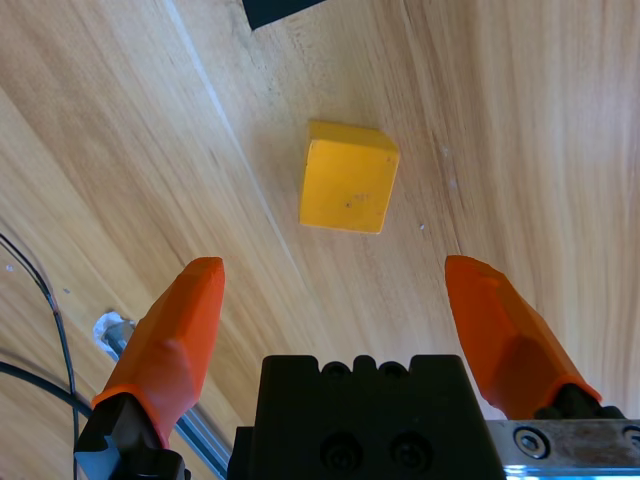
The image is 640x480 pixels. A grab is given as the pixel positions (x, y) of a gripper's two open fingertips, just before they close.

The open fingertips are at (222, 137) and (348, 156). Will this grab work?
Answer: No

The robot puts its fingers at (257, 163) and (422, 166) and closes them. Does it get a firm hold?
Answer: Yes

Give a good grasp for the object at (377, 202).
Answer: [[280, 160], [399, 177]]

